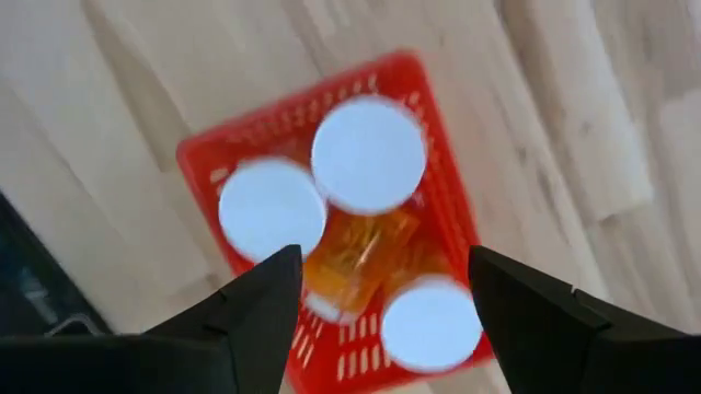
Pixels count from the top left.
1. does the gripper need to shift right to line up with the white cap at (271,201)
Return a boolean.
false
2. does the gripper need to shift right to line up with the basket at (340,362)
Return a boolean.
false
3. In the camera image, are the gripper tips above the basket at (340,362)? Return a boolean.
True.
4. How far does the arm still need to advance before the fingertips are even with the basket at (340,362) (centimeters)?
Approx. 6.2cm.
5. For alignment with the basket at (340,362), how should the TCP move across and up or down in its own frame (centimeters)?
You'd move 2.0cm left and 10.4cm down.
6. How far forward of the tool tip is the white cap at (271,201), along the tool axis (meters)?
It's 0.040m.
